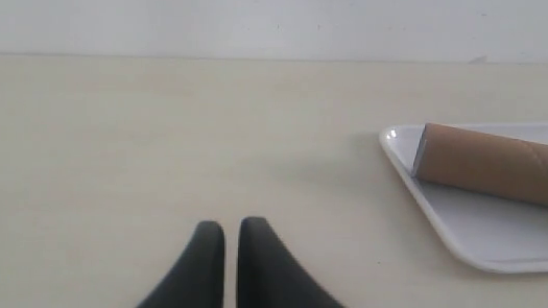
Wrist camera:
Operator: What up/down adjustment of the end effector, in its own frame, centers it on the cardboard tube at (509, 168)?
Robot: Down 9.0 centimeters.
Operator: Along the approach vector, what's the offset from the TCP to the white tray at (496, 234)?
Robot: Around 24.5 centimeters.
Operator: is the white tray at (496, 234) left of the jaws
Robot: No.
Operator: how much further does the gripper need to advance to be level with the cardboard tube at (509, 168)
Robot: Around 27.4 centimeters.
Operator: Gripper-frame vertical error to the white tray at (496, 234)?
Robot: Down 13.2 centimeters.
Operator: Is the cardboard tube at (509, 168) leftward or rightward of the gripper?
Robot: Right.
